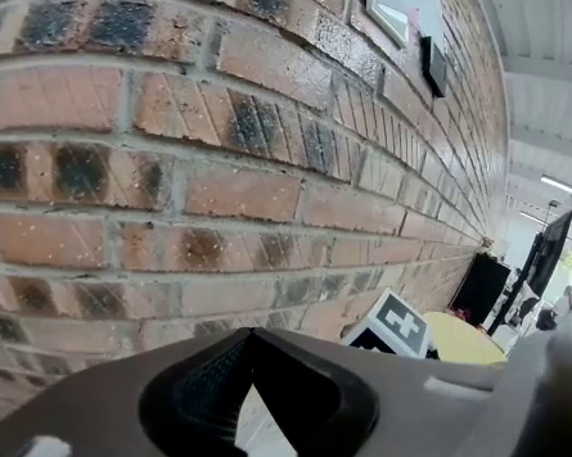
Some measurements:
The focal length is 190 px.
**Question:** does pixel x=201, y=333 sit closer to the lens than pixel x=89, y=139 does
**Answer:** no

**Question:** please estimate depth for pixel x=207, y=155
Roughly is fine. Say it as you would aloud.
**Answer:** six inches

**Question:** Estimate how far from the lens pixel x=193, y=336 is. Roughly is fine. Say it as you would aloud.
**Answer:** eight inches

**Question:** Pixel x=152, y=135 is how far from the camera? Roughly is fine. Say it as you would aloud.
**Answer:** five inches

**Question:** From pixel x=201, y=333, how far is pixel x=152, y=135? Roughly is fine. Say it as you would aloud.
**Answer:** nine inches

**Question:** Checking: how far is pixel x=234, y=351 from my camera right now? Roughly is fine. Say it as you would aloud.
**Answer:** three inches

